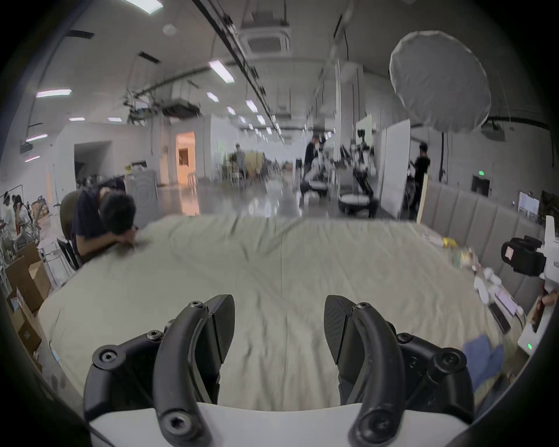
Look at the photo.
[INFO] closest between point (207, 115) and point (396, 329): point (396, 329)
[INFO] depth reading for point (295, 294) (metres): 0.436
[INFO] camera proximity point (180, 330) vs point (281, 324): point (180, 330)
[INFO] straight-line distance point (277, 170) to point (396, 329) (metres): 6.905
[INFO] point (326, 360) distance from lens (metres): 0.249
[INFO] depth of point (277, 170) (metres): 6.717
